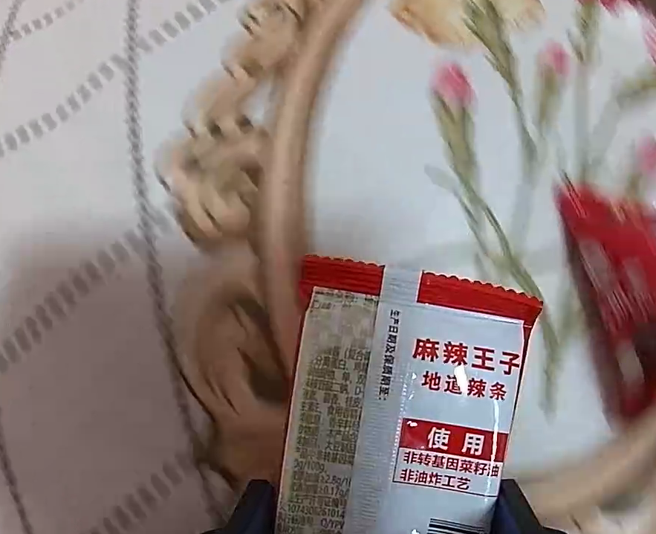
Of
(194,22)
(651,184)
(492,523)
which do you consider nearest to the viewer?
(492,523)

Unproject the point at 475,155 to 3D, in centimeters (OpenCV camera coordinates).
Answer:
(3.9, -3.2, 12.0)

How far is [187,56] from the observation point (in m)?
0.133

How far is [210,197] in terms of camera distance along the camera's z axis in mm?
127

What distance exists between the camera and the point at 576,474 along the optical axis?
9.8 centimetres

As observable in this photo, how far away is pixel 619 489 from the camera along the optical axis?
3.71 inches

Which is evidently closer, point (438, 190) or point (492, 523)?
point (492, 523)

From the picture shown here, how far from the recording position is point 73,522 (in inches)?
4.23

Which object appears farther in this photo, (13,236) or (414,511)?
(13,236)

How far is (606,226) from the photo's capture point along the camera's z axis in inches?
4.31

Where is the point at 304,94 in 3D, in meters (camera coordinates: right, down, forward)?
(-0.007, -0.050, 0.126)

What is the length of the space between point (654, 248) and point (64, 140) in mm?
181

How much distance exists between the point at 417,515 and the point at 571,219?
0.089 m

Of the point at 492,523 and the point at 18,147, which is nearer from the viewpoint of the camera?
the point at 492,523

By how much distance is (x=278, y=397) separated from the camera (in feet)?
0.385

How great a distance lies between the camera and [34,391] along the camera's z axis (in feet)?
0.376

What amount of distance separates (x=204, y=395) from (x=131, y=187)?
6.5 centimetres

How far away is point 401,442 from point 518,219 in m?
0.068

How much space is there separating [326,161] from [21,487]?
5.32 inches

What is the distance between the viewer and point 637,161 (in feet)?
0.377

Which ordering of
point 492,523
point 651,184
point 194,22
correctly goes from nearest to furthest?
point 492,523 < point 651,184 < point 194,22

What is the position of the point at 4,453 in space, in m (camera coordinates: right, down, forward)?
(-0.105, 0.051, 0.110)

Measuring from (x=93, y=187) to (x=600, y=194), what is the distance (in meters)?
0.149
